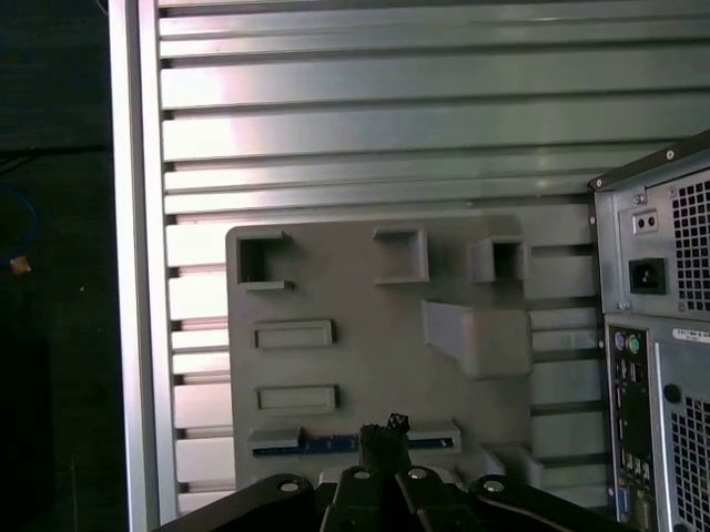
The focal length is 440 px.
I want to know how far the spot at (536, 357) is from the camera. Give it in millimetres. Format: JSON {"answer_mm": 332}
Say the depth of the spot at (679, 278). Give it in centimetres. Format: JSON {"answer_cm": 26.5}
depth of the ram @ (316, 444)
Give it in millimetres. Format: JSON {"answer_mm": 302}
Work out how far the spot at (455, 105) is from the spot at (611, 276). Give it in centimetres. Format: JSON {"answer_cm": 17.2}
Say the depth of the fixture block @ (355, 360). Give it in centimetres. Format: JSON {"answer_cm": 31.8}
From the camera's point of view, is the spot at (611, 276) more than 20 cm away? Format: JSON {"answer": true}
